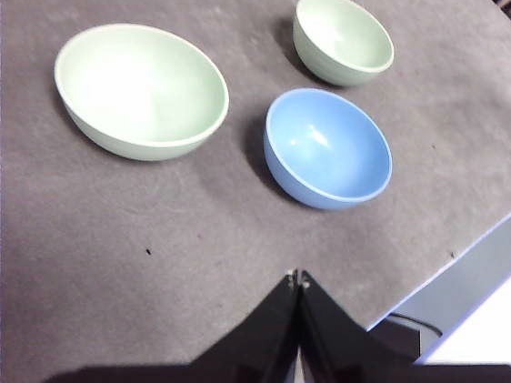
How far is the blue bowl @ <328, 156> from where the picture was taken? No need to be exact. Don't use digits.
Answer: Eighteen inches
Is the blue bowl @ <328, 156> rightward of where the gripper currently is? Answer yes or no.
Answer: Yes
